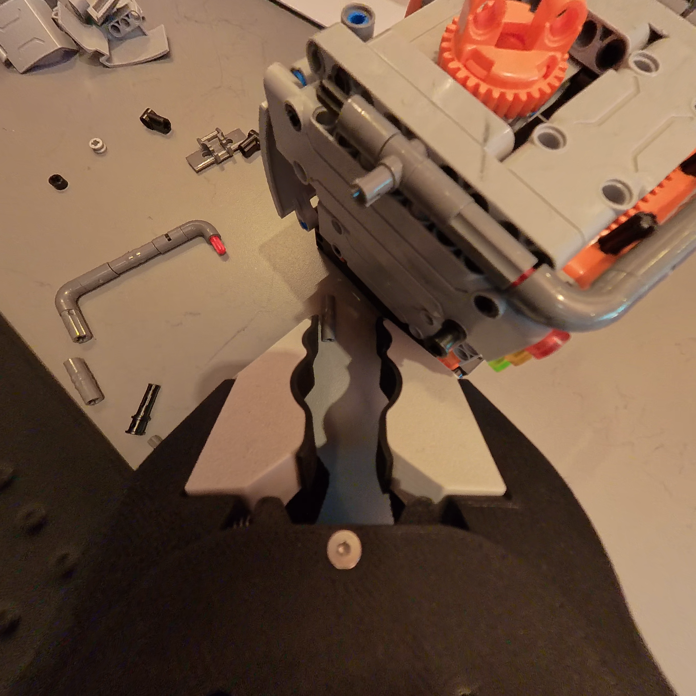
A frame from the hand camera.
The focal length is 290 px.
I'm wondering how far point x=19, y=385 is from the short grey tube at x=327, y=320.
1. 14 centimetres 2. 8 centimetres
Answer: 1.
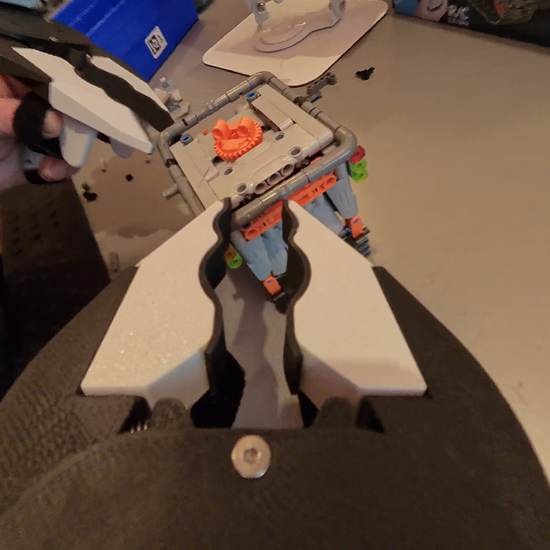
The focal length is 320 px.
I'm wondering how far the blue bin at x=137, y=14 is from point x=533, y=92.
1. 50 centimetres 2. 89 centimetres
Answer: 1.
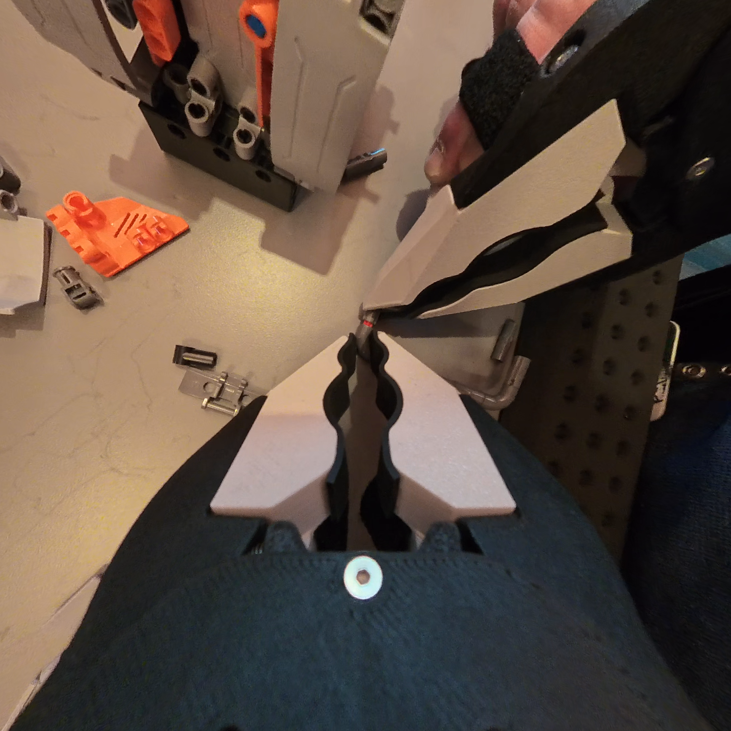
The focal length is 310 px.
I'm wondering how far the orange panel at x=118, y=233 is from the pale bench at x=237, y=308.
1. 2 centimetres 2. 3 centimetres 3. 5 centimetres 4. 9 centimetres
Answer: 3.
